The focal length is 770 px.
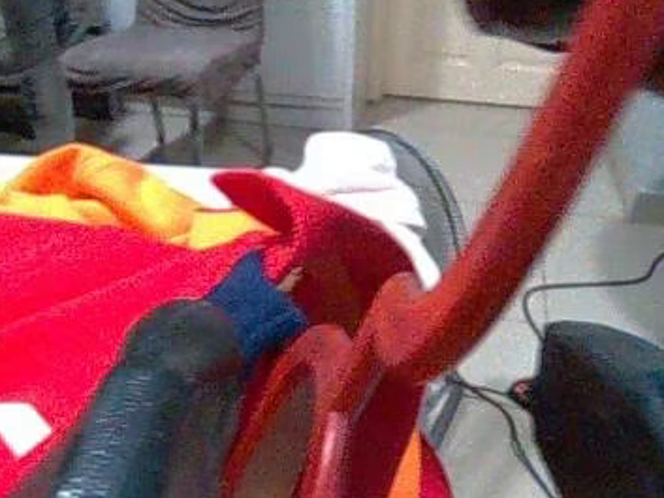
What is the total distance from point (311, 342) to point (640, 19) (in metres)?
0.076

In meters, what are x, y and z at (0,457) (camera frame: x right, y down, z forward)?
(-0.089, 0.056, 0.202)

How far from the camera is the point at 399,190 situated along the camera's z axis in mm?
518

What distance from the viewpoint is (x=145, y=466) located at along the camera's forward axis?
62 millimetres

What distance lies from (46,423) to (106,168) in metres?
0.202

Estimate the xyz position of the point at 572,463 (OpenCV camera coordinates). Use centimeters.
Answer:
(2.8, 2.5, 8.7)

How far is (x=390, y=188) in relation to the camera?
516 millimetres

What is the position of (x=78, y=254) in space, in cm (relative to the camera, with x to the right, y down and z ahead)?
(-9.4, 0.2, 28.1)

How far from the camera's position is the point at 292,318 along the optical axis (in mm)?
139

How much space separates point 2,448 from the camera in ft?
0.669

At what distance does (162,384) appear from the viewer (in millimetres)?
72

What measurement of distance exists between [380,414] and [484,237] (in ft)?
0.191

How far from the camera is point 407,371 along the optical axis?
0.071 metres

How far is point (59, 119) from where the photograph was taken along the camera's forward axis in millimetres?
1043

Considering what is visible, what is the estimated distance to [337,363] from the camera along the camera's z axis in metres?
0.104
